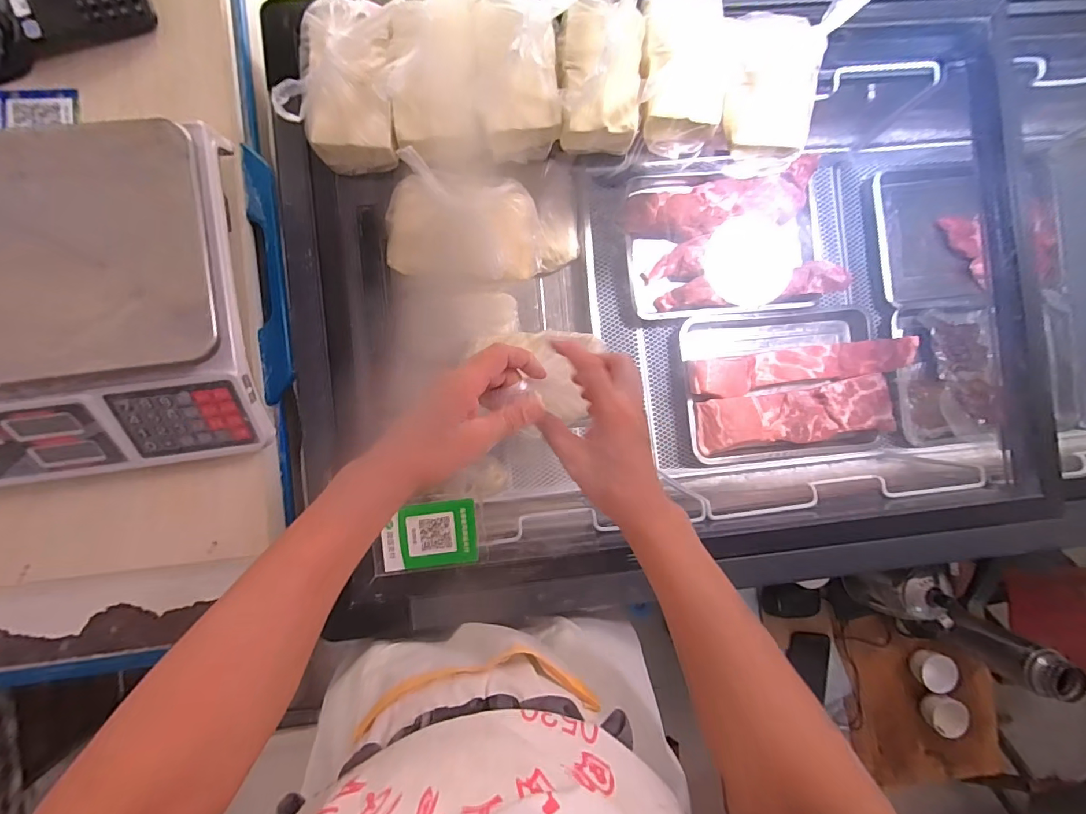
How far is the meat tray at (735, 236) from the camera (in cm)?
90.0
